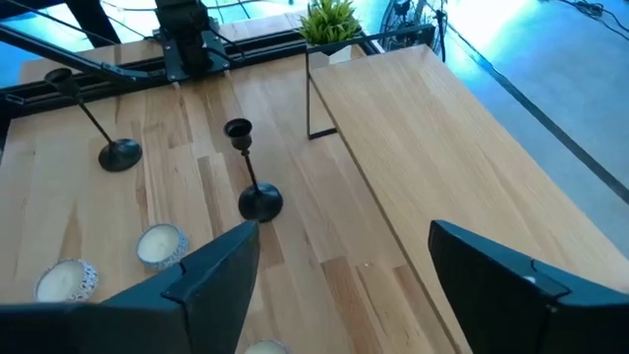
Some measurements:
(1) Report the point-to-point distance between the spot at (510,100) and the spot at (315,28). Answer in meters. Round it. Number only.
Solution: 1.8
(2) I'm trying to figure out if the spot at (487,18) or the spot at (586,104) is closer to the camera. Which?
Solution: spot at (586,104)
(3) As seen in the photo, which lies farther from the camera: the spot at (541,83) or the spot at (477,271)?
Solution: spot at (541,83)
(4) Of the spot at (315,28) and the spot at (510,100), which one is farther from the camera?
Solution: spot at (510,100)
